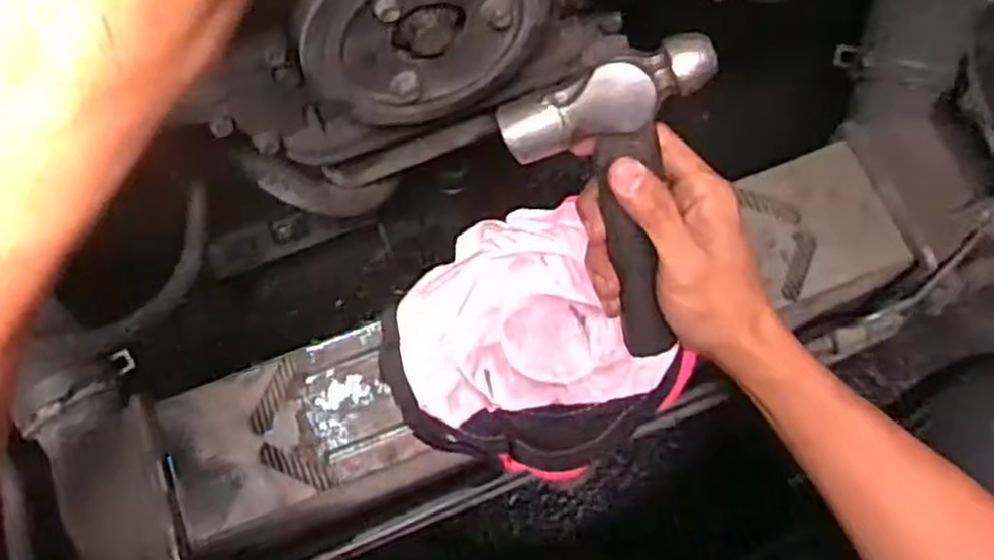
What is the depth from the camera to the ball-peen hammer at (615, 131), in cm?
43.3
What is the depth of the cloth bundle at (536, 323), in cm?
50.0
